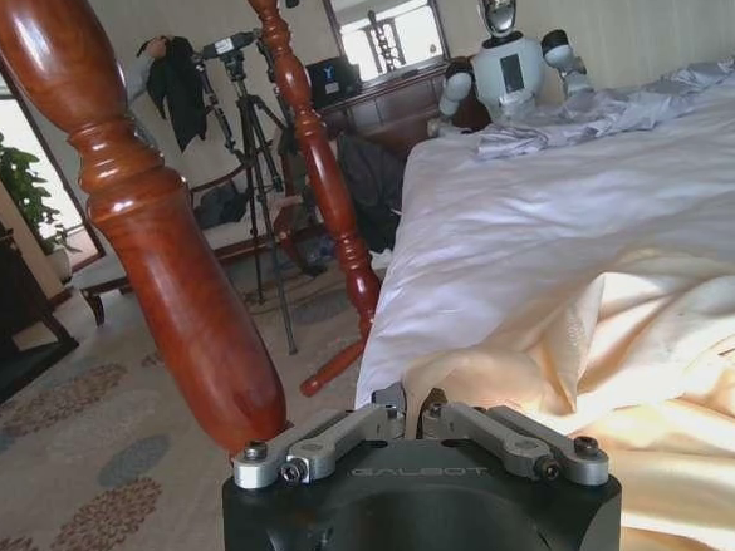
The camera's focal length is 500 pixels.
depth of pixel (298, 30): 335.4 cm
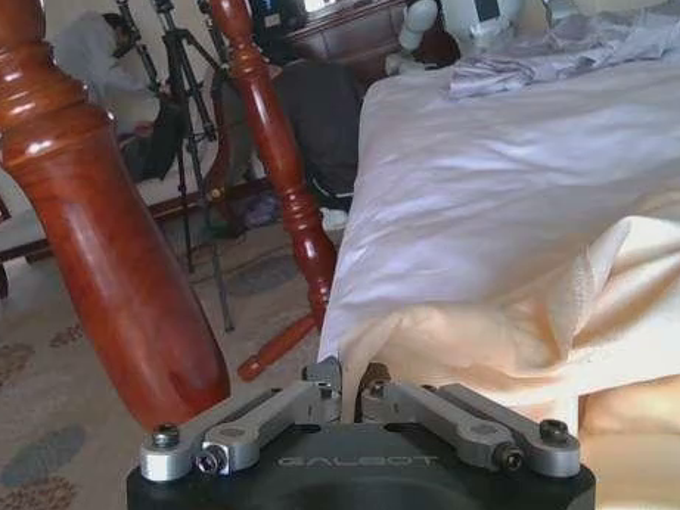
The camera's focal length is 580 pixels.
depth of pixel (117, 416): 169.9 cm
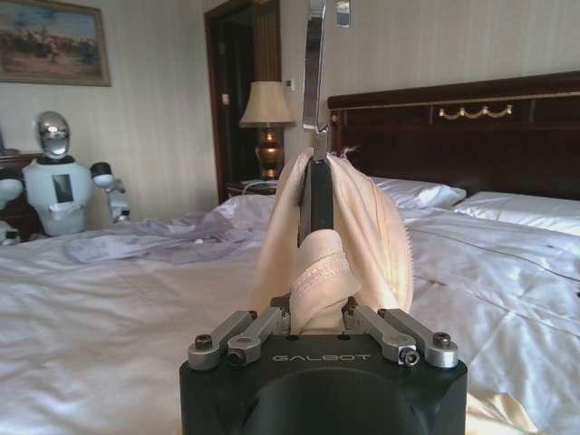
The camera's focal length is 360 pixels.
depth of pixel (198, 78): 362.7 cm
